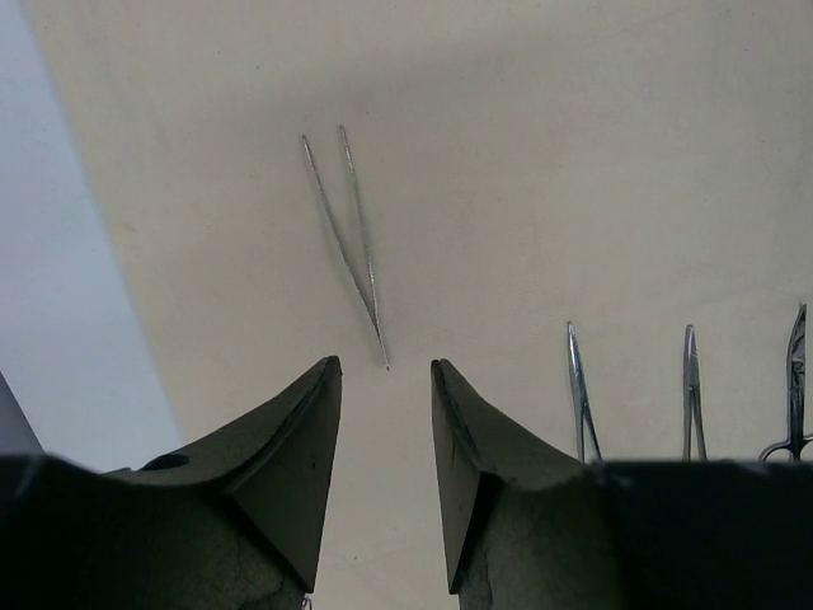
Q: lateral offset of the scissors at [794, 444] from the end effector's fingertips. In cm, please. right 28.2 centimetres
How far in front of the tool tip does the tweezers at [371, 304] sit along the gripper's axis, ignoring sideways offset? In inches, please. ~4.2 inches
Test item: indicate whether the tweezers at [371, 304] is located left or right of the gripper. left
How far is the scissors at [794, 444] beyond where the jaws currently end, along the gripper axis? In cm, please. ~7.2 centimetres
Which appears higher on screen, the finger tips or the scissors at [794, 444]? the finger tips
